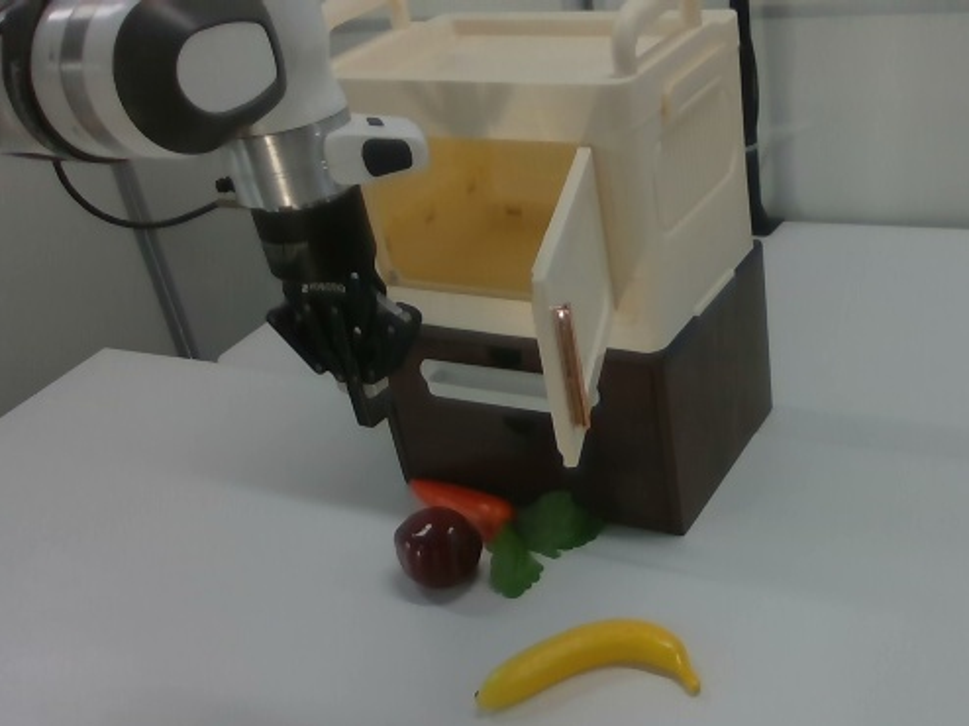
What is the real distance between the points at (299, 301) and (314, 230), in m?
0.081
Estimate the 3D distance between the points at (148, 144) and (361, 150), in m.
0.145
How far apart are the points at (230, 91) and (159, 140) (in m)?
0.049
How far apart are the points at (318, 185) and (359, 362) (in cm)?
13.8
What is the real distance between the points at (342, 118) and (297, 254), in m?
0.094
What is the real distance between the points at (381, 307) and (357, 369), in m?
0.058
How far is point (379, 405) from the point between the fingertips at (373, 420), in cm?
2.2
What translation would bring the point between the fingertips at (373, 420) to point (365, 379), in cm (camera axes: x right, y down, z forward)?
0.1, -2.9, -3.4
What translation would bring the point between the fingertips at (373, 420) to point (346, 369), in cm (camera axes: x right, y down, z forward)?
-1.4, -3.6, -3.0
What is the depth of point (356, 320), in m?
0.840
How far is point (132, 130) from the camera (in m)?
0.669
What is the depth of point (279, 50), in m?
0.719
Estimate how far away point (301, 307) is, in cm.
84.7
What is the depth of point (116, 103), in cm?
65.7
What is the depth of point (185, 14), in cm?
65.8
